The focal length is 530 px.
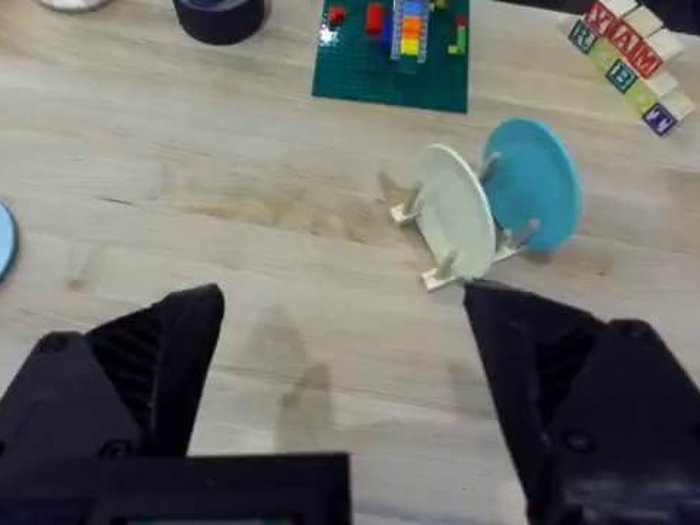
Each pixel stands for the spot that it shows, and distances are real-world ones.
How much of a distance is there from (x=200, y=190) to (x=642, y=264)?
42.3 centimetres

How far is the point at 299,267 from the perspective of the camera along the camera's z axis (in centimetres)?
48.3

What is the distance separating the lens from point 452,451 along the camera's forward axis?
0.444 metres

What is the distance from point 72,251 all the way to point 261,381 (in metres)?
0.207

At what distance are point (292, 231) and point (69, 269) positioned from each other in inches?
7.86

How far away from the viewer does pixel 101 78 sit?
530 millimetres

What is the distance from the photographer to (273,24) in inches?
22.25

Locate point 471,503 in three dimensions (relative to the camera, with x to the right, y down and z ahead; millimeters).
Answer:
(98, 194, 433)

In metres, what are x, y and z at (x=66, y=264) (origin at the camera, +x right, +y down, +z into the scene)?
(-0.252, 0.002, 0.469)

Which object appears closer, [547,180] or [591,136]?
[547,180]

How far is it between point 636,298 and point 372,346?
251mm

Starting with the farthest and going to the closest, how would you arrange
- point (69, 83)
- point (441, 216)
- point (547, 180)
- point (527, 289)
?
1. point (69, 83)
2. point (527, 289)
3. point (441, 216)
4. point (547, 180)

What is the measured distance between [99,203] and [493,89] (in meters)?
0.408

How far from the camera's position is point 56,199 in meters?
0.487

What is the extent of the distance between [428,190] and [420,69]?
0.170m

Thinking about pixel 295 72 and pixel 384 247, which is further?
pixel 295 72

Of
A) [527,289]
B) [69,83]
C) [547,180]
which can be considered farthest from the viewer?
[69,83]

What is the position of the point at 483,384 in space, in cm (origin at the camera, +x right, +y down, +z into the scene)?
(11.5, 10.5, 46.3)

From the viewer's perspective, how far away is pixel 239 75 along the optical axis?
21.36 inches

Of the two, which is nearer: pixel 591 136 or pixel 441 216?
pixel 441 216

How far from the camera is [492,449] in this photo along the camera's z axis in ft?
1.466

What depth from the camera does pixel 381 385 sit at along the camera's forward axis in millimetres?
456

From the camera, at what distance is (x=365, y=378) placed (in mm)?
457
